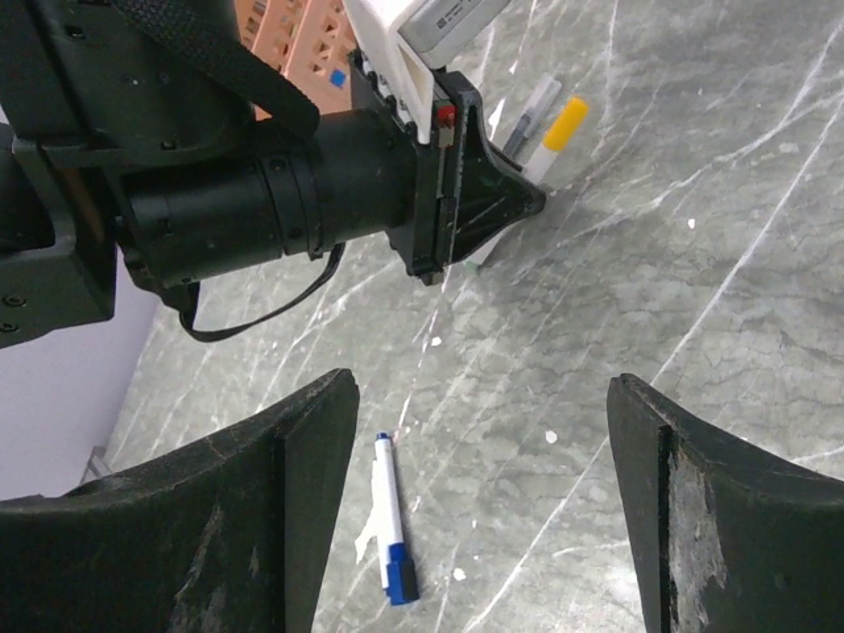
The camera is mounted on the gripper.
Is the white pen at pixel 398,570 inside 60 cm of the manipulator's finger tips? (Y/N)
Y
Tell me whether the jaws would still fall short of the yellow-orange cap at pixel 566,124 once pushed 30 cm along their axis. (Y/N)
N
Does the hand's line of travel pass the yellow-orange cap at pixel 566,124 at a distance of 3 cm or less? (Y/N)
N
